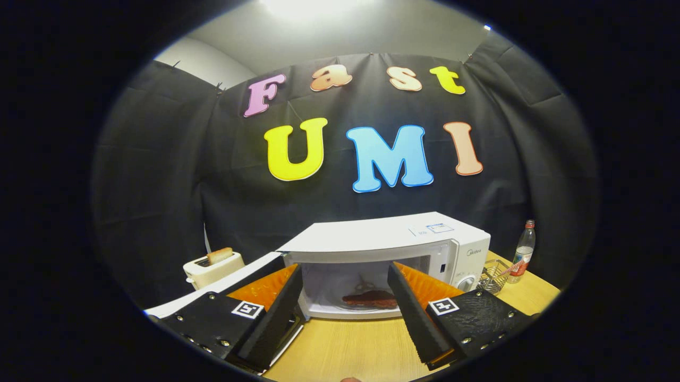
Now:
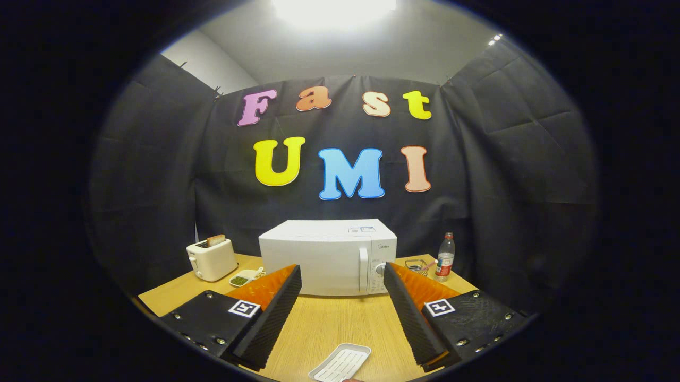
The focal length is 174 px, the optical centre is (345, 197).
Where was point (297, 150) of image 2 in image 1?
[319, 133]
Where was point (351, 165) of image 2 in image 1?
[390, 146]
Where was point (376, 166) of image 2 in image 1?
[419, 145]
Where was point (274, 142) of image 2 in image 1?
[289, 128]
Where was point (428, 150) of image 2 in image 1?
[472, 126]
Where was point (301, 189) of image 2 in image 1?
[328, 182]
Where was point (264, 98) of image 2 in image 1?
[272, 84]
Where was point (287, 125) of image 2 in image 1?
[303, 108]
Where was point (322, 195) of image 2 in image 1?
[356, 187]
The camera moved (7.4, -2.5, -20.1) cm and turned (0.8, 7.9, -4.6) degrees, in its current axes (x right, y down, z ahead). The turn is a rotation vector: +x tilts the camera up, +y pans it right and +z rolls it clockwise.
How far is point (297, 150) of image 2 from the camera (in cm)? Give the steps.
In image 1: (319, 133)
Lens distortion: too large to triangulate
Depth ≈ 90.0 cm
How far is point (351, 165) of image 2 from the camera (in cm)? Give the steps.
In image 1: (390, 146)
Lens distortion: too large to triangulate
Depth ≈ 89.7 cm
